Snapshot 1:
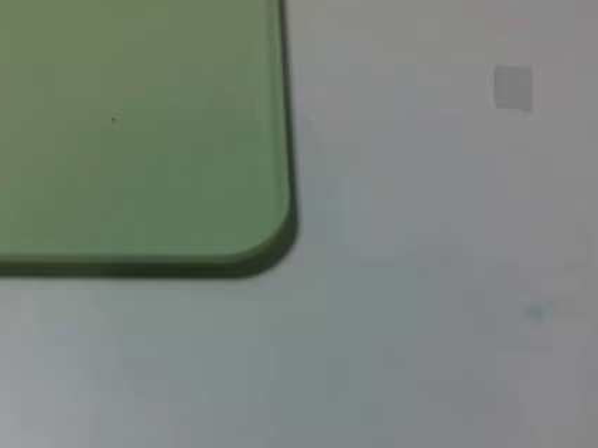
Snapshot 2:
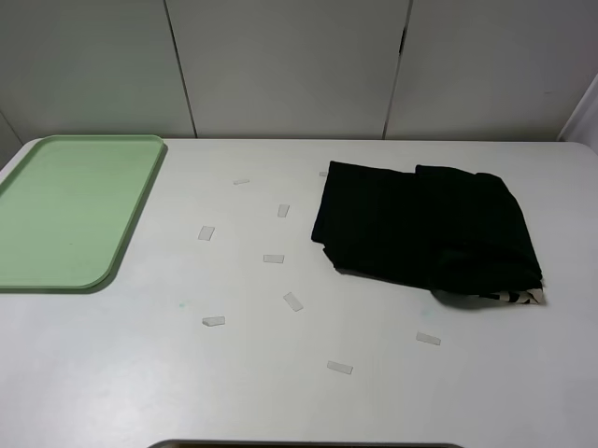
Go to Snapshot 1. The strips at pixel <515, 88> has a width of 2 cm.
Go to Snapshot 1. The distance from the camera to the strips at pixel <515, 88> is 47 cm.
